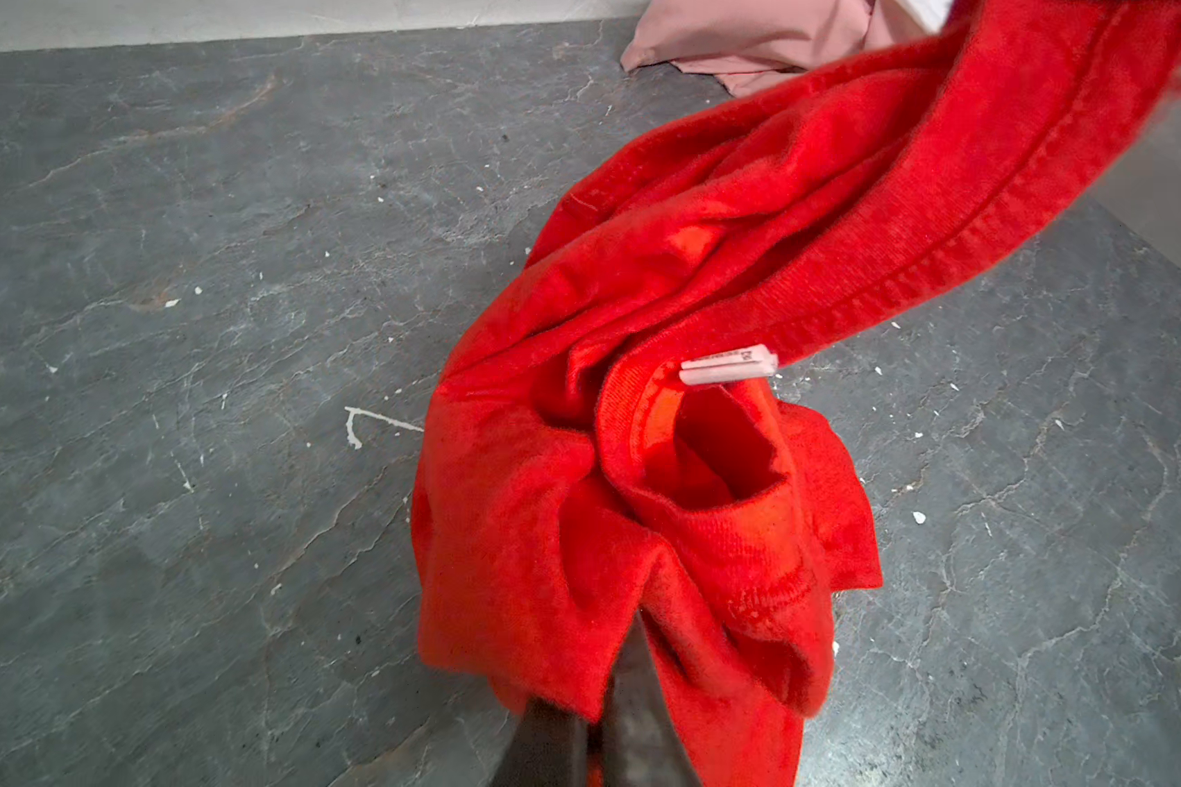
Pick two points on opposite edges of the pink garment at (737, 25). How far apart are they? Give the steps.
Physical span ~ 26.3 cm
Edge pixels: (638, 25), (917, 25)
Apparent span = 917 - 638 = 279 px
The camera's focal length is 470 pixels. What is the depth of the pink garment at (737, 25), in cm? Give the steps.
Depth = focal length * physical span / apparent span = 470 * 26.3 / 279 = 44.3 cm
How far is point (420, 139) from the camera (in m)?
0.38
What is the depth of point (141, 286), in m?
0.28
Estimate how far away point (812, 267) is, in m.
0.10
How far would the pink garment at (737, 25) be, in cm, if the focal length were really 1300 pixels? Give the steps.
Depth = focal length * physical span / apparent span = 1300 * 26.3 / 279 = 122.5 cm
